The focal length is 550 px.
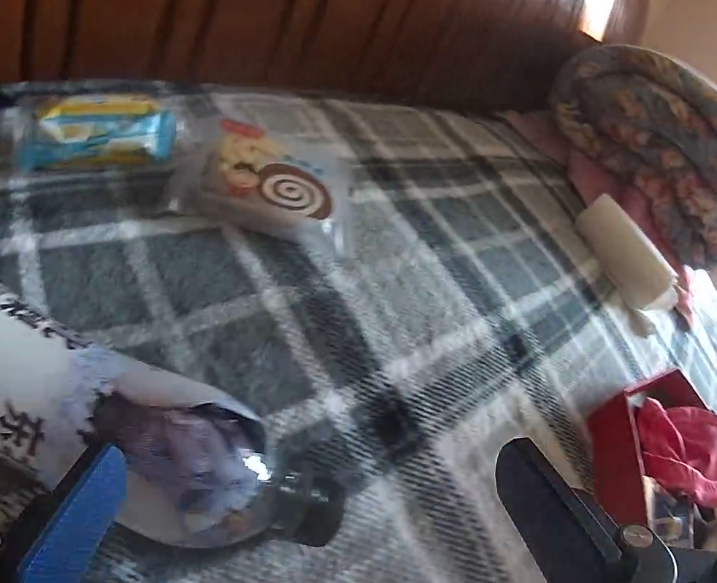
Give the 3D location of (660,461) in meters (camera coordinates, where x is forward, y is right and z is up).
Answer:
(0.306, 0.205, -0.111)

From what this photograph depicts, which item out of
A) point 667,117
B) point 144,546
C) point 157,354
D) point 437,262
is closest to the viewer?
point 144,546

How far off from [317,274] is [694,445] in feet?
1.038

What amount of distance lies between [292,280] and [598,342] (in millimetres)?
249

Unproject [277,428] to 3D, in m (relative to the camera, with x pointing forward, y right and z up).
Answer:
(0.240, -0.037, -0.063)

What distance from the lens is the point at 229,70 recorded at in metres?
0.433

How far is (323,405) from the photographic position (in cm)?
25.8

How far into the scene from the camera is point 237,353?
0.256 meters

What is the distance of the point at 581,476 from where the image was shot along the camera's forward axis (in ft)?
0.981

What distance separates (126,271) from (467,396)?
0.198 metres

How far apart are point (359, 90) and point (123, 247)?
36.0cm

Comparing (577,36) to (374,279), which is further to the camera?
(577,36)

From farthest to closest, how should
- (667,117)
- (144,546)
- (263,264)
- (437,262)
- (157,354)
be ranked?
(667,117) > (437,262) > (263,264) > (157,354) > (144,546)

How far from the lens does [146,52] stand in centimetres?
37.0

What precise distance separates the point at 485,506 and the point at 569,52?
28.19 inches

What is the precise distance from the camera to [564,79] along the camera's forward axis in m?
0.730

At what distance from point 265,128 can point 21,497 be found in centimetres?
29.3

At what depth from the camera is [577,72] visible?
2.312ft

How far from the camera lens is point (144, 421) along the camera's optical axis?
0.491 feet

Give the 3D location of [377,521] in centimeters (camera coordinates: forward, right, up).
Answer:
(23.0, 1.0, -10.4)

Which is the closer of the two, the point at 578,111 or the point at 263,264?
the point at 263,264

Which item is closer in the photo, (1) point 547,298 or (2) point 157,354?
(2) point 157,354

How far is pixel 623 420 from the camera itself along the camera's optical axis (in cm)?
31.2
